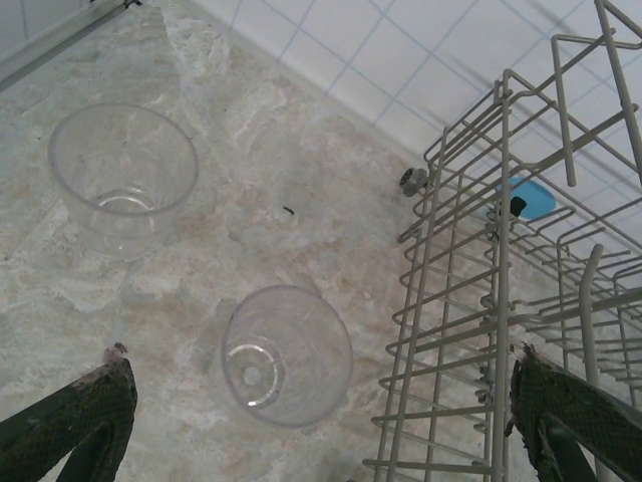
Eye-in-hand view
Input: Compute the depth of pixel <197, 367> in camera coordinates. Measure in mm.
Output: 290 mm
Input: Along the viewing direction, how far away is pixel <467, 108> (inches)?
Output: 18.8 in
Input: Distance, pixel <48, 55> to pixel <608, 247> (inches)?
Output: 28.1 in
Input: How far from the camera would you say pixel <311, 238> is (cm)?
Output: 38.7 cm
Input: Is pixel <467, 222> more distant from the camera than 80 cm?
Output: no
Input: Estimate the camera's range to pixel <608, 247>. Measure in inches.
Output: 22.0 in
